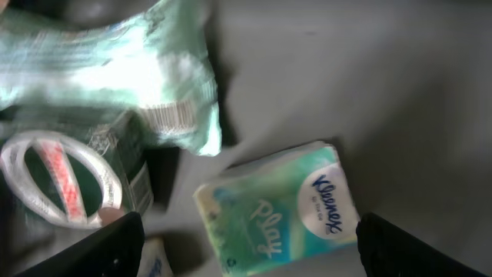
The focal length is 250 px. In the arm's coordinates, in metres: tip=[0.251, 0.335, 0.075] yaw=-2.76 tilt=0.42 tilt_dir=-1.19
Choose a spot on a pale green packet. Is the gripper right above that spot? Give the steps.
Pale green packet: at (277, 208)
Where the gripper would land: (246, 205)
Offset right in the image ≈ 0.016 m
Offset up in the image ≈ -0.001 m
Image right, in the arm's axes = (cos(yaw), sin(yaw)) = (cos(-2.76), sin(-2.76)) = (-0.928, -0.372)
Image up, in the arm's axes = (-sin(yaw), cos(yaw)) = (0.372, -0.928)
Move = offset right × image right + offset up × image up = 0.016 × (-0.928, -0.372) + (-0.001) × (0.372, -0.928) = (-0.015, -0.005) m
New position = tip + move = (0.251, 0.335) + (-0.015, -0.005) = (0.236, 0.330) m
Distance to move = √((-0.015)² + (-0.005)²) = 0.016 m
Lined up (within 0.02 m)? 0.016 < 0.02, so yes
